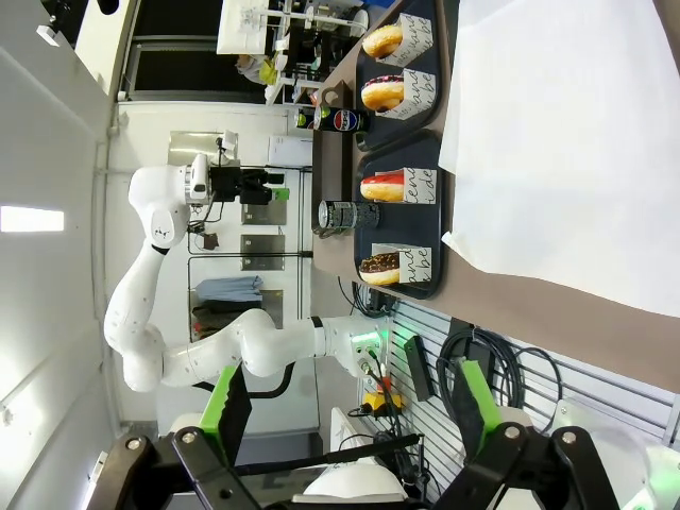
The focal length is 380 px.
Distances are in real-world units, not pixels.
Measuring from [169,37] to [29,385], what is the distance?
415.6 cm

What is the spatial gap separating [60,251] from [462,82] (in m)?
3.363

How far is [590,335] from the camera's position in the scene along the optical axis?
11.96 inches

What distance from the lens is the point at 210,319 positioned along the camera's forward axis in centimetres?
403.4

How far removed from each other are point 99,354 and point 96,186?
173.5 centimetres

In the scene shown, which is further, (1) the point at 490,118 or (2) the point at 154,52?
(2) the point at 154,52

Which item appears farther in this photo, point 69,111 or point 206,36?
point 206,36

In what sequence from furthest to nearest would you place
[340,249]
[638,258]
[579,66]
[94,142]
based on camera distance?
1. [94,142]
2. [340,249]
3. [579,66]
4. [638,258]

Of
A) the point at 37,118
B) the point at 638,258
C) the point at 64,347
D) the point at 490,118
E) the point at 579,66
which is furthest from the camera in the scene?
the point at 64,347

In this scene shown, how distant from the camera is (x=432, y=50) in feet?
1.767

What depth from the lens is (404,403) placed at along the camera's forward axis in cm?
96.1

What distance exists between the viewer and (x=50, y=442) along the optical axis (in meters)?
2.060

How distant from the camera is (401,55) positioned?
55.9cm

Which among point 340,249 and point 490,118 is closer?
point 490,118

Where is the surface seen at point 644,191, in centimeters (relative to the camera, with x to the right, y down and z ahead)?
(23.7, -5.5, 23.0)

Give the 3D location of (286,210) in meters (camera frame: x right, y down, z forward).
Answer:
(-0.603, -0.573, 4.210)

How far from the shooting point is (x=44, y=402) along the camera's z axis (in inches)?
82.82

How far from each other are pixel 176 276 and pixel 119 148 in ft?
5.296

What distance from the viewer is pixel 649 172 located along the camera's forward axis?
0.224 meters

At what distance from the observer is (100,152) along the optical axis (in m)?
3.434

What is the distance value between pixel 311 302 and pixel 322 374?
841 millimetres

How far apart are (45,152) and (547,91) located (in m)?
3.312

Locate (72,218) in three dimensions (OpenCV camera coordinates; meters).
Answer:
(-2.427, -0.401, 2.878)
